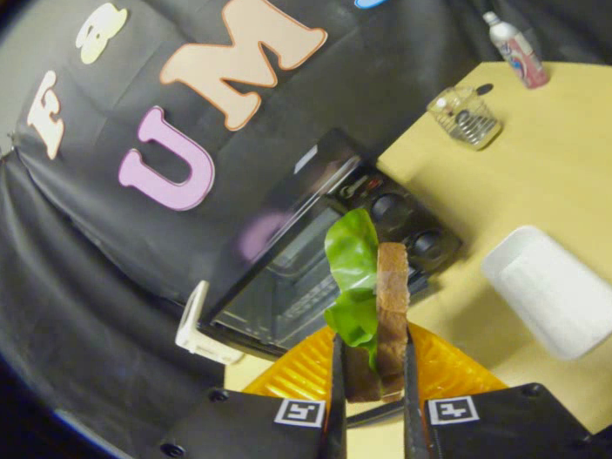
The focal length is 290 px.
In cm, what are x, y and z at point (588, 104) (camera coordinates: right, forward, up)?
(42.2, 23.3, 22.4)

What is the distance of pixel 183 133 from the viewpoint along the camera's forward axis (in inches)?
27.95

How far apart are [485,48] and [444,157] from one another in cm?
48.8

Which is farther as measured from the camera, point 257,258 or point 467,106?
point 467,106

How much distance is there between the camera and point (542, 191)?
266 mm

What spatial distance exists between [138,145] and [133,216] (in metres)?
0.28

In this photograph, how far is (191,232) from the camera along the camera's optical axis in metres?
0.90

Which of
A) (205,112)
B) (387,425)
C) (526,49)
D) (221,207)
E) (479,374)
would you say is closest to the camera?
(479,374)

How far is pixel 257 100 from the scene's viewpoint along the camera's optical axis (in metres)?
0.66

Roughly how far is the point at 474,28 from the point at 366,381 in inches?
36.51

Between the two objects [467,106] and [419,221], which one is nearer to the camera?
[419,221]

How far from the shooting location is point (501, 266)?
10.05 inches

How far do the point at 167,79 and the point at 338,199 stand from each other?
69.5 centimetres

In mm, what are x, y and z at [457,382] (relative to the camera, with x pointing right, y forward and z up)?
(48, 76, -64)

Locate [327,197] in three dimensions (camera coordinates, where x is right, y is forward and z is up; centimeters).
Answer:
(2.0, 26.7, 3.5)

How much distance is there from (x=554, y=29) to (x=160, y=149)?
1.29 meters

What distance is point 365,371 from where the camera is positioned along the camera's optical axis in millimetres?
109

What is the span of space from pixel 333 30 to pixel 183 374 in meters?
1.26

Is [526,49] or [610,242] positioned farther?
[526,49]

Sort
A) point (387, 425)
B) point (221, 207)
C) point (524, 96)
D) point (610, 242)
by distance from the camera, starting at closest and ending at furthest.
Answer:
1. point (610, 242)
2. point (387, 425)
3. point (524, 96)
4. point (221, 207)

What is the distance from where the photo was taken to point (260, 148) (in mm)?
744

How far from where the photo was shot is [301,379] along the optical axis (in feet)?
0.30

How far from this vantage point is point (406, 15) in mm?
507
